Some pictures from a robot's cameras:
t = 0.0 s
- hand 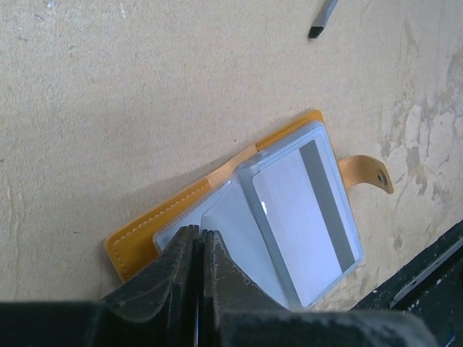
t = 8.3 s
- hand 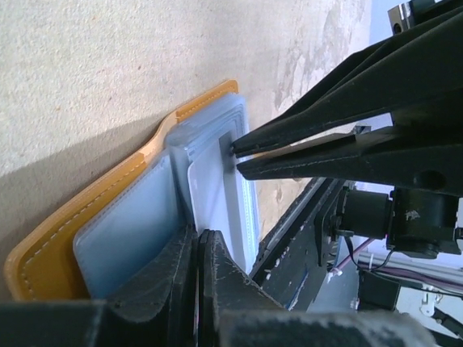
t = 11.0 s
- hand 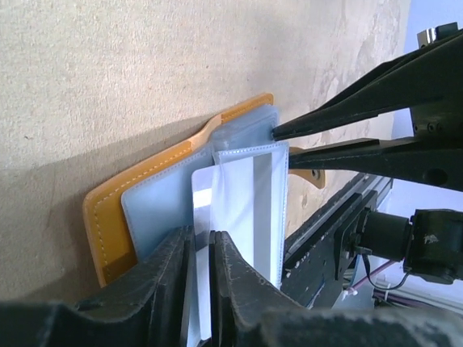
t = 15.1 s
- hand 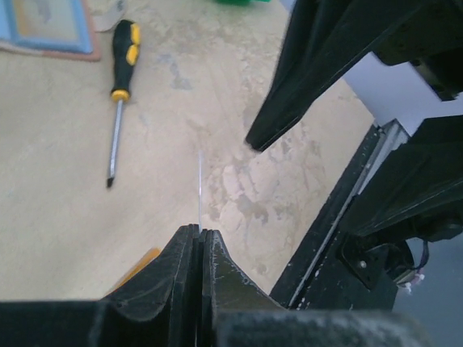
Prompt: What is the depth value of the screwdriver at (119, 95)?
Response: 13.9 inches

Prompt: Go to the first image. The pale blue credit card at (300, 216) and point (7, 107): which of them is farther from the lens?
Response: the pale blue credit card at (300, 216)

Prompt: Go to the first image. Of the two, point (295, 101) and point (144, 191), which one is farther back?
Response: point (295, 101)

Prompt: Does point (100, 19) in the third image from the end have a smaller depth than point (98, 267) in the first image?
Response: yes

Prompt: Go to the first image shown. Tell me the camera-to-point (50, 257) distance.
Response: 5.4 inches

